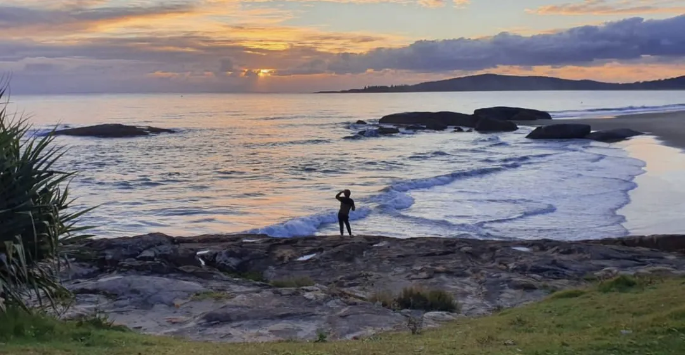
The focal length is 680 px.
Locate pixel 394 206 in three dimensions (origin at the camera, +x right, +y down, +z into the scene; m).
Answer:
(2.01, 1.12, 26.52)

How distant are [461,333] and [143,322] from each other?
5176 millimetres

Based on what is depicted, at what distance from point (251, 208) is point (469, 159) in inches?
841

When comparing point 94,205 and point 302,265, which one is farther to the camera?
point 94,205

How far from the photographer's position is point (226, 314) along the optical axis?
35.4ft

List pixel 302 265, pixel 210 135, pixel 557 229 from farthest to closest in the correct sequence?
pixel 210 135 > pixel 557 229 > pixel 302 265

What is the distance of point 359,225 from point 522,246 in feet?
23.6

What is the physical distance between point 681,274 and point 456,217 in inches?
445

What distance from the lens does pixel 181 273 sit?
1388 cm

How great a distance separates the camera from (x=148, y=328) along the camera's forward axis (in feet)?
34.1

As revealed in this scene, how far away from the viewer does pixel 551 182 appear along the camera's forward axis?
105ft

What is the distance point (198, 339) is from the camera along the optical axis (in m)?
9.63

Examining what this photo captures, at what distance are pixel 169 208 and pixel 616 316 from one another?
20.4m

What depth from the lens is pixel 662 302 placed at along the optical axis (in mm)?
9164

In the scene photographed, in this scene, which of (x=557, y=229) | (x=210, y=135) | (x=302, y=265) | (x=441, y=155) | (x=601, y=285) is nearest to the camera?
(x=601, y=285)

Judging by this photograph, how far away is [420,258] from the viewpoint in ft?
51.6

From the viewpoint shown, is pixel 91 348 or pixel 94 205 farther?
pixel 94 205

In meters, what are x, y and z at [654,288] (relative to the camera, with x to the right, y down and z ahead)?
(4.90, 1.75, 10.71)

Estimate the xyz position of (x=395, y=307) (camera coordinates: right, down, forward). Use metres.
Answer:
(0.90, 2.21, 11.57)

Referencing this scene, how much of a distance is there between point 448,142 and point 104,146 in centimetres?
2814

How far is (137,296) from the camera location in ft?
39.4

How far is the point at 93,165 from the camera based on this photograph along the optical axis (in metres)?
40.6
